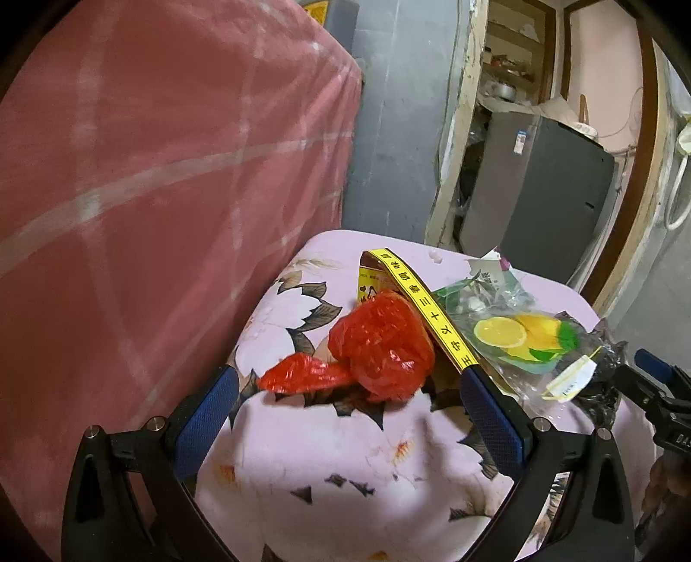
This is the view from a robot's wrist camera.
distance from camera to the spot at pixel (x=163, y=317)? Roughly is fine.

107 millimetres

From the camera's point of view, is the spot at pixel (x=158, y=125) more than 120 millimetres away? Reply YES or NO.

NO

In this photo, does the spot at pixel (x=134, y=350) lie less than 200 millimetres from the point the shot was taken from? Reply YES or NO.

YES

I want to know how far the spot at pixel (x=426, y=191) is from the camera. Roughly is fine.

562 millimetres

Is the spot at pixel (x=450, y=281) in front of the spot at pixel (x=401, y=286), as seen from the camera? Reply YES or NO.

NO

From the spot at pixel (x=163, y=317), how far is the spot at pixel (x=134, y=350)? Roughly is fine.

23 millimetres

So how far is the spot at pixel (x=401, y=286) from the spot at pixel (x=450, y=281)? Roughly is fine.

144 millimetres

